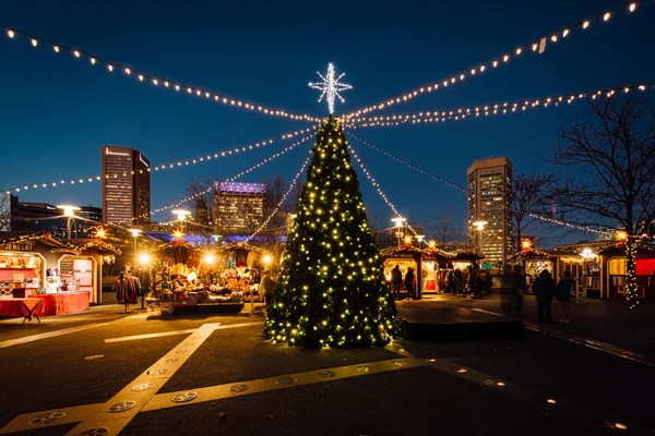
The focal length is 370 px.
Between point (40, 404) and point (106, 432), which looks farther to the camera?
point (40, 404)

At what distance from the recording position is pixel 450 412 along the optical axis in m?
4.30

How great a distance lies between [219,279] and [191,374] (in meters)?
13.9

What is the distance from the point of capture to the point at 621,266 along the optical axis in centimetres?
1991

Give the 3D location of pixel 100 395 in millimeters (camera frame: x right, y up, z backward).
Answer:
(-3073, -2407, -4965)

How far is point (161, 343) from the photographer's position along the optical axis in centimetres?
824

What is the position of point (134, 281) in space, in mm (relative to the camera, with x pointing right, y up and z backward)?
(-7889, -2615, -14984)

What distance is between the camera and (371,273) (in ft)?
26.2

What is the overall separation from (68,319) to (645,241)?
27094 mm

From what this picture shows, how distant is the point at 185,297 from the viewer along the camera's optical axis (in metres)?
13.6

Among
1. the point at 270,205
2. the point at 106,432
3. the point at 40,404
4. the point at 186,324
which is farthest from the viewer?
the point at 270,205

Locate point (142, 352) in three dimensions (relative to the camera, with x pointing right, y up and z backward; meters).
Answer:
(-3.75, -2.73, -7.42)

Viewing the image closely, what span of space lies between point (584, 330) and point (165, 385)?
32.4 feet

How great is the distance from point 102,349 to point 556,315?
13.3 metres

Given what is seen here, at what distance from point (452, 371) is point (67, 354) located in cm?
739

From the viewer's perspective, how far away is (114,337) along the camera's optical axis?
9.18m

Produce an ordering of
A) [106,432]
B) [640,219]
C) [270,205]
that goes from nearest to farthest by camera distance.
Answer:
[106,432]
[640,219]
[270,205]

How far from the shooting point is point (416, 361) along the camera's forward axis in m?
6.51

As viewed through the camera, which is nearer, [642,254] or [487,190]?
[642,254]

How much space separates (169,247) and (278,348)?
370 inches

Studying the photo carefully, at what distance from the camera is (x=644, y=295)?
18406 millimetres

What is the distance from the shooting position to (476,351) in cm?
728

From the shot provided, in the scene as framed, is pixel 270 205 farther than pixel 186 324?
Yes
